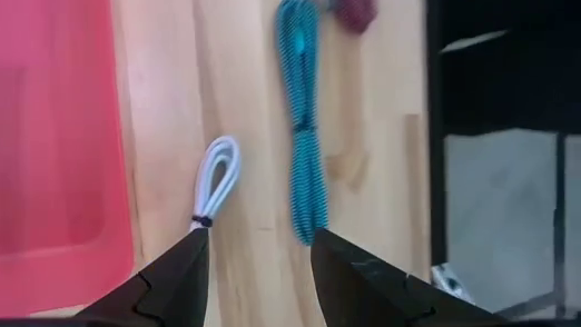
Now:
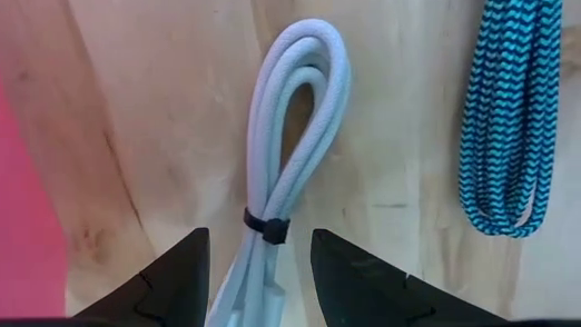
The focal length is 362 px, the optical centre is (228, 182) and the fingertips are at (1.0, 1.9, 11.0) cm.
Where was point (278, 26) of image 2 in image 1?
[212, 135]
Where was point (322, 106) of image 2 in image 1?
[229, 173]
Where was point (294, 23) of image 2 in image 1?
[220, 137]
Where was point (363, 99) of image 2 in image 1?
[246, 174]
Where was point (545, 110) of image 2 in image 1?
[319, 188]
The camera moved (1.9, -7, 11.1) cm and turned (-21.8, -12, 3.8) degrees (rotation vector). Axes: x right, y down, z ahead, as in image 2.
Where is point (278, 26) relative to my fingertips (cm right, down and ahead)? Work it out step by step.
In image 1: (212, 135)
Lens distortion: too large to triangulate
Estimated depth ≈ 9.3 cm
Right of the camera = (x − centre x) × depth ÷ focal length = (278 − 228) × 9.3 ÷ 362 = 1.3 cm
Down from the camera = (y − centre y) × depth ÷ focal length = (26 − 182) × 9.3 ÷ 362 = -4.0 cm
Offset = (right, down, depth) − fingertips = (1.3, -4.0, 9.3) − (1.0, 1.9, 11.0) = (0.3, -5.9, -1.7) cm
Between the fingers? no
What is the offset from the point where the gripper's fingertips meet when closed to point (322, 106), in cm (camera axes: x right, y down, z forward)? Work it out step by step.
In image 1: (229, 173)
Lens distortion: small
With the camera's turn undone = (229, 173) rotated by (21.8, 12, -3.8) degrees = (305, 21)
Disparity in y = 21 − 106 = -85 px
Pixels from centre = 21 − 182 = -161 px
Depth = (focal length × move down − pixels from centre × move ahead) ÷ disparity = (362 × (-7) − (-161) × 11.1) ÷ (-85) = (-2534 − (-1787.1)) ÷ (-85) = -746.9 ÷ (-85) = 8.8 cm
Right of the camera = (x − centre x) × depth ÷ focal length = (322 − 228) × 8.8 ÷ 362 = 2.3 cm
Down from the camera = (y − centre y) × depth ÷ focal length = (106 − 182) × 8.8 ÷ 362 = -1.8 cm
Offset = (right, down, depth) − fingertips = (2.3, -1.8, 8.8) − (1.0, 1.9, 11.0) = (1.3, -3.7, -2.2) cm
Between the fingers? no
